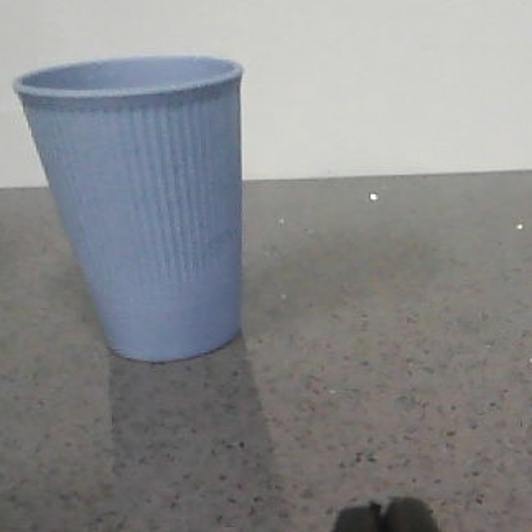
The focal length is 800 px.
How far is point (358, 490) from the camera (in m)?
0.247
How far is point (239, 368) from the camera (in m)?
0.319
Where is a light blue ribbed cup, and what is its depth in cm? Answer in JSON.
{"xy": [137, 137], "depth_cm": 27.2}
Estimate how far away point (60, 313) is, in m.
0.371
